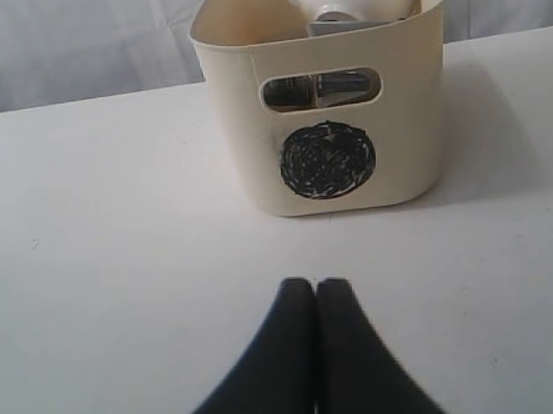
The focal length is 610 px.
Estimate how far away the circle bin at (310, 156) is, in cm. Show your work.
True span ≈ 15.7 cm
Opposite edges: (211, 98), (442, 63)
Span in the image = √((442 − 211)² + (98 − 63)²) = 234 px
Depth = focal length × true span / span in the image = 610 × 15.7 / 234 = 40.9 cm
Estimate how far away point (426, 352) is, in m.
0.333
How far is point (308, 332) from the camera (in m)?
0.094
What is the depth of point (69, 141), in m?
0.652
